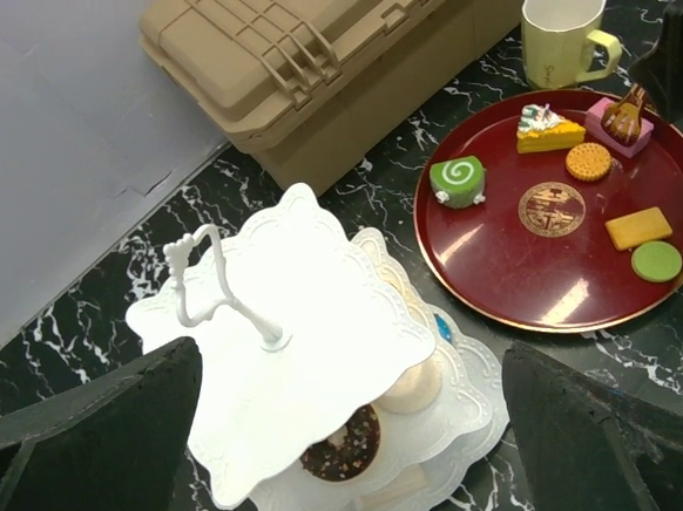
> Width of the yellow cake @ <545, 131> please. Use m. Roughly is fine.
0.04 m
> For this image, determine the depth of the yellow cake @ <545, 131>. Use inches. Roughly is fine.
22 in
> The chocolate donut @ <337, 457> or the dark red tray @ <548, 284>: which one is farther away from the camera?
the dark red tray
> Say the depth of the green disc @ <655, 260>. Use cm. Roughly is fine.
51 cm
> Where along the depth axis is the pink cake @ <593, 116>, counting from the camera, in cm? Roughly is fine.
56 cm
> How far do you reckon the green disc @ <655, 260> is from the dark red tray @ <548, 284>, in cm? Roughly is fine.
10 cm
